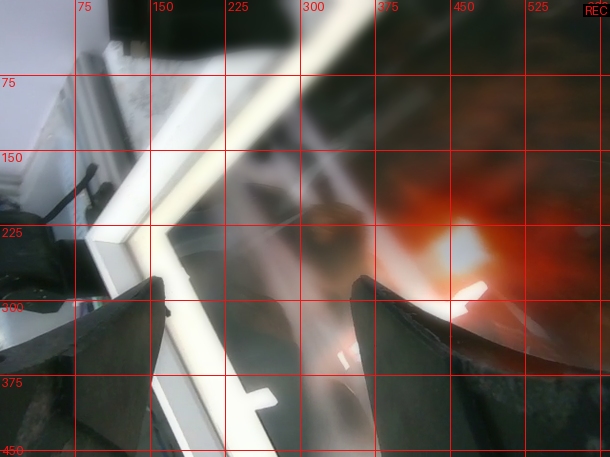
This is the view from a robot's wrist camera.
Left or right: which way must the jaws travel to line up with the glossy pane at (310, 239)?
Right.
